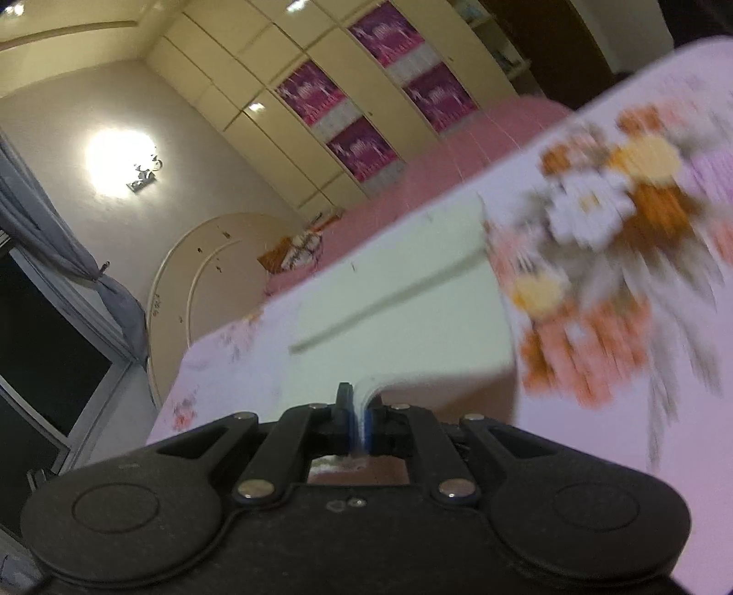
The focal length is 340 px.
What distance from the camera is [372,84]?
2177mm

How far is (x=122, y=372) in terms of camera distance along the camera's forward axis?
1.321 meters

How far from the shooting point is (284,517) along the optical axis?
0.052 m

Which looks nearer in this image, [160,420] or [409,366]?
[409,366]

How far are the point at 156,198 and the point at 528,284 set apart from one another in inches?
83.52

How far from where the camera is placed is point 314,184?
2.756 metres

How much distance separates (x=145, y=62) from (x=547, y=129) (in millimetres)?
3225

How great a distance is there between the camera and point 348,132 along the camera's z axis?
245.2 centimetres

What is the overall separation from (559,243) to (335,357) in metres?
0.342

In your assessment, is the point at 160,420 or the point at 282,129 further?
the point at 282,129

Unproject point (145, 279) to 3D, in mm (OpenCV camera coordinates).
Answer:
(-1112, -176, 1519)

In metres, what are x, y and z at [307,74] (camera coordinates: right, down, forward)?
(-0.417, -1.835, 2.158)

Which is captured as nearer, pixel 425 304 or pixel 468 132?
pixel 425 304

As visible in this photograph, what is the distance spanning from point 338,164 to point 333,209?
15.86 inches

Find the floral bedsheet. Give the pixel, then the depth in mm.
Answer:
(618, 256), 268 mm

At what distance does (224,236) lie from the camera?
2029mm

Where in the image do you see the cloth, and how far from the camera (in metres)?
(402, 321), 0.449 metres

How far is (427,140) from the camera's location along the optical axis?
95.41 inches

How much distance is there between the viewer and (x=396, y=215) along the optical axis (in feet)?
5.464
